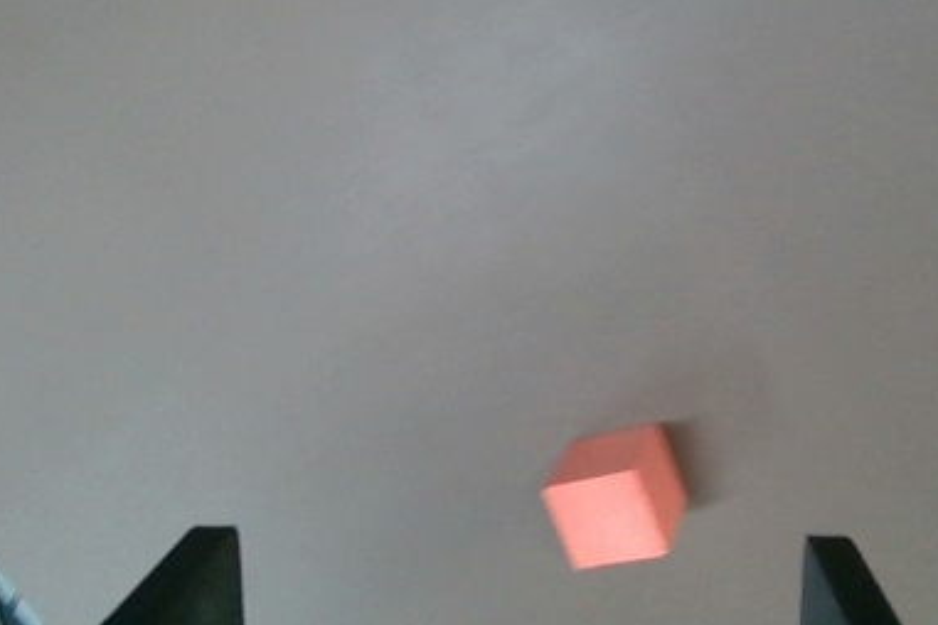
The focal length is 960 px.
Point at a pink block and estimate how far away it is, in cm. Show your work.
Position in the image: (616, 490)
Edges: (549, 513), (681, 484)
Size in pixels = sqrt((681 - 549)^2 + (513 - 484)^2) = 135 px
Real size: about 8.7 cm
Depth = focal length * real size / size in pixels = 960 * 8.7 / 135 = 61.9 cm
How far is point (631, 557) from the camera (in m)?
0.581
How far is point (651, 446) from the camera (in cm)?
59.6
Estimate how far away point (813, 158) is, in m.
0.533
